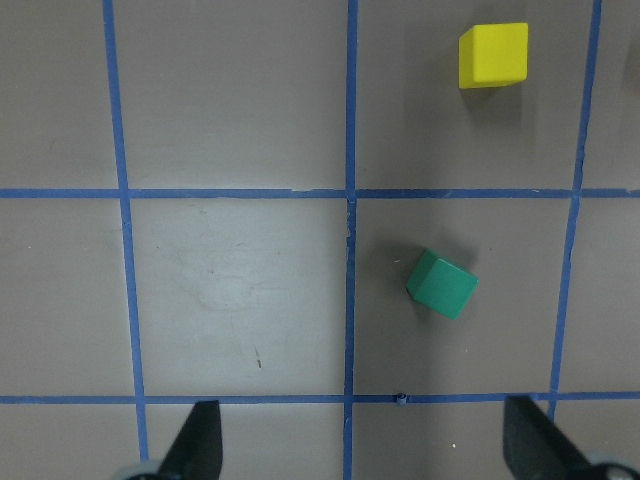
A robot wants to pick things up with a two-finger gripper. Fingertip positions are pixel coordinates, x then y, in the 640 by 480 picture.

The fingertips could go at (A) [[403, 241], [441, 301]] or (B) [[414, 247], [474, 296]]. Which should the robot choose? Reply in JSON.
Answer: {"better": "B", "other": "finger_hits_object"}

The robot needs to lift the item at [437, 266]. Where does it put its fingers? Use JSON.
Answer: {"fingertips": [[405, 303], [476, 264]]}

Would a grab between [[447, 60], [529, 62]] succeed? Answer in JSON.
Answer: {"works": true}

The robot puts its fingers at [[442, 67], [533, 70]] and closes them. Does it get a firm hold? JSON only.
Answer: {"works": true}

